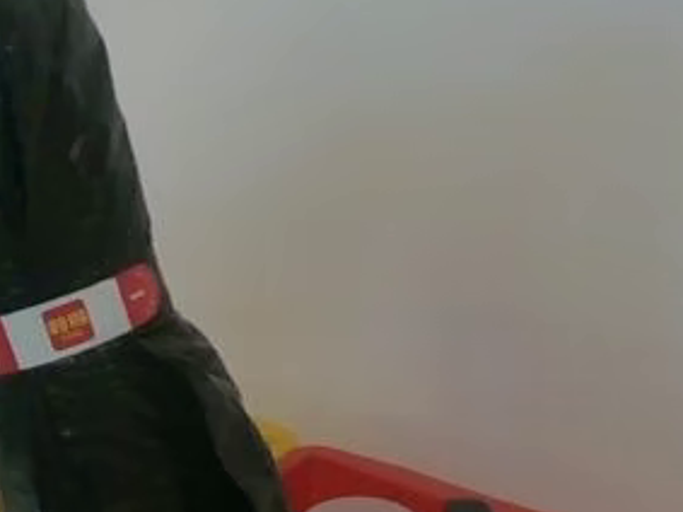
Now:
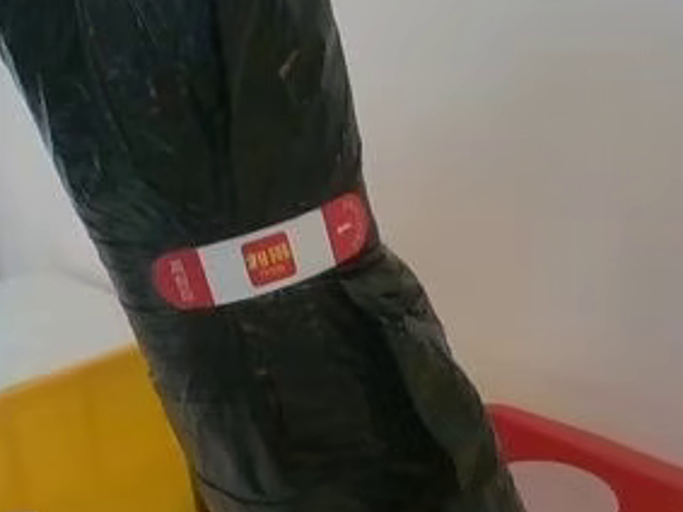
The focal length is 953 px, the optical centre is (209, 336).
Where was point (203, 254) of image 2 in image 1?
[7, 323]
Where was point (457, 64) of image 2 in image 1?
[263, 131]
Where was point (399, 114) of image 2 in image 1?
[213, 178]
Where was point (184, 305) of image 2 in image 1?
out of view
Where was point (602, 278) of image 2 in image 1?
[402, 325]
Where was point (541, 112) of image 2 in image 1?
[340, 175]
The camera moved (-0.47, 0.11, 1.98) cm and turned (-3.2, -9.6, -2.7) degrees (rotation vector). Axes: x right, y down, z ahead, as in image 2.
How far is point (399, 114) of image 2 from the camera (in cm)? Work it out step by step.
Same point in image 1: (213, 178)
Lens distortion: small
Corrected for the turn = (213, 178) rotated by (3.2, 9.6, 2.7) degrees = (384, 124)
Shift in x = 384 - 399 = -15 px
Pixels from centre = 384 - 209 = 175 px
Depth = (focal length × move right - pixels from centre × move ahead) / shift = (953 × (-0.47) - 175 × 1.98) / (-15) = (-447.91 - 346.5) / (-15) = -794.41 / (-15) = 53.0 cm
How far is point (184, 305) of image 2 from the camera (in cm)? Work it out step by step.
Same point in image 1: out of view, so can't triangulate
Depth by eye ≈ 16.1 cm
